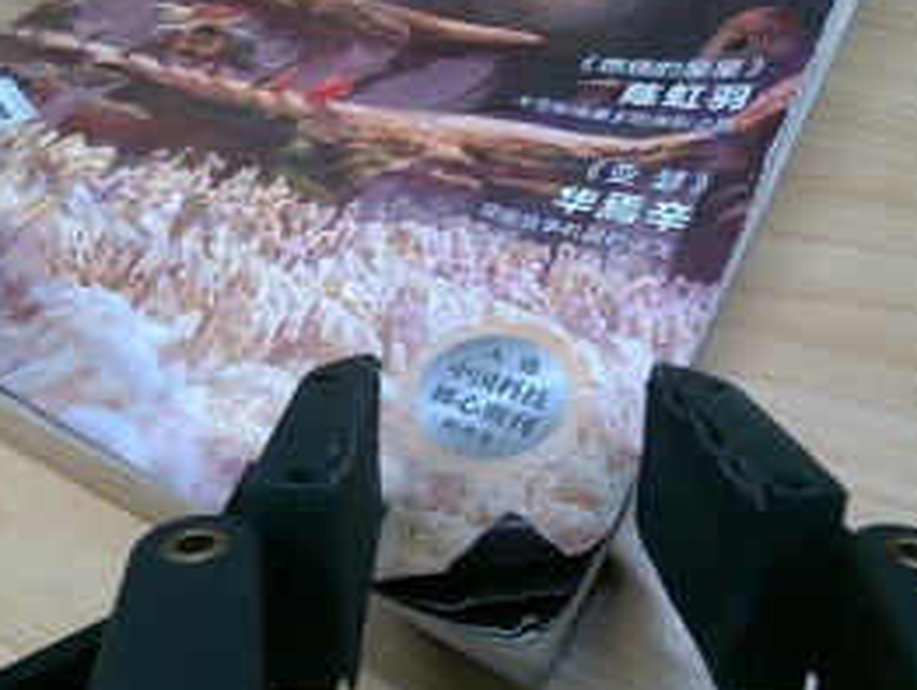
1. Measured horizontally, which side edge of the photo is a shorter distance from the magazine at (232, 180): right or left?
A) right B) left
B
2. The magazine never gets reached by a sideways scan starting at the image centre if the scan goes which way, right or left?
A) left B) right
B
